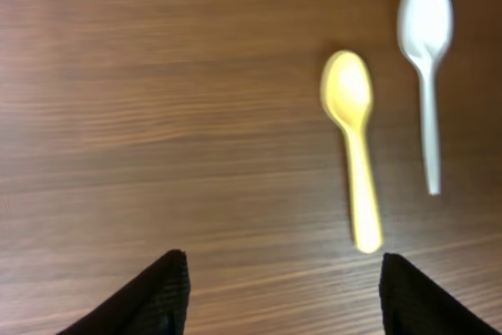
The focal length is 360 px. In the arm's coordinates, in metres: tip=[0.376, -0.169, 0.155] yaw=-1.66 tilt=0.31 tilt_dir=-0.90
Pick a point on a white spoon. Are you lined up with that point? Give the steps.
White spoon: pixel (426, 4)
Going straight down, the gripper lands at: (230, 137)
Offset right in the picture ≈ 0.133 m
Offset up in the picture ≈ 0.092 m
Picture right, in the arm's axes = (cos(yaw), sin(yaw)) = (cos(-1.66), sin(-1.66)) = (-0.089, -0.996)
Picture up, in the arm's axes = (-sin(yaw), cos(yaw)) = (0.996, -0.089)
Move = offset right × picture right + offset up × picture up = 0.133 × (-0.089, -0.996) + 0.092 × (0.996, -0.089) = (0.080, -0.141) m
Goal = tip + move = (0.376, -0.169) + (0.080, -0.141) = (0.456, -0.310) m
Distance to move = √(0.080² + (-0.141)²) = 0.162 m
Lined up (within 0.02 m)? 0.162 ≥ 0.02, so no
